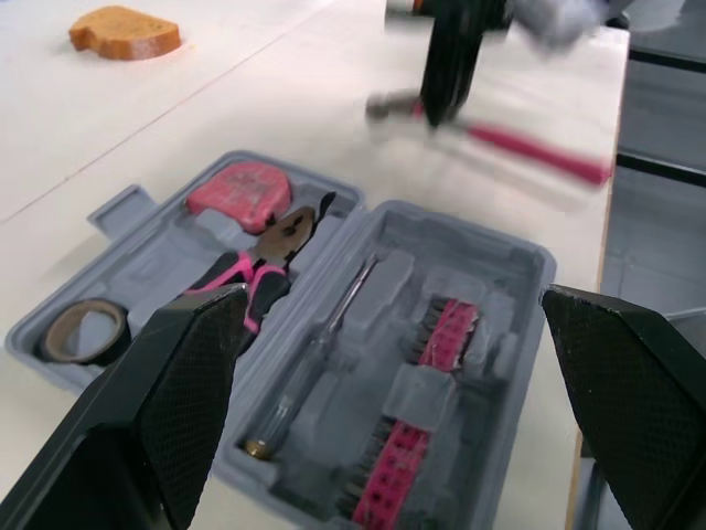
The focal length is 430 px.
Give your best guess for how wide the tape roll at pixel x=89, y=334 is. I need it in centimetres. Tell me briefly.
The true width of the tape roll at pixel x=89, y=334 is 4.5 cm.
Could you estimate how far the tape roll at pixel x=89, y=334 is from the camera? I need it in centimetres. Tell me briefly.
The range from the camera to the tape roll at pixel x=89, y=334 is 22.6 cm.
